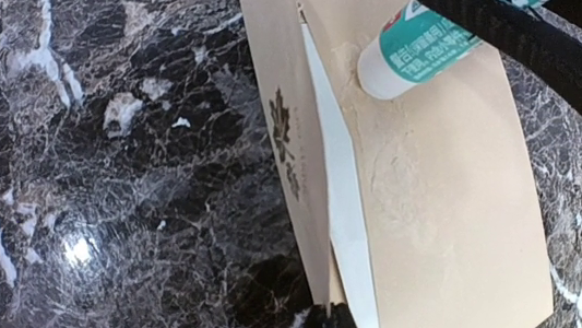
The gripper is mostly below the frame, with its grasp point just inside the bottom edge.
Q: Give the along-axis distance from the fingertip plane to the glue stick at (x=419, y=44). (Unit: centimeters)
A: 3.9 cm
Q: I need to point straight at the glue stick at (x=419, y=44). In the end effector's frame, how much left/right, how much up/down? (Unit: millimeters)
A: Right by 25 mm, up by 65 mm
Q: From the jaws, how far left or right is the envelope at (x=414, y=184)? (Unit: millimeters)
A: Right by 32 mm
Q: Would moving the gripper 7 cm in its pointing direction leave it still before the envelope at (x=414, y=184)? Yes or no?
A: No
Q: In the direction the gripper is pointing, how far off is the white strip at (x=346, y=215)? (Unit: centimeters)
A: 4.1 cm
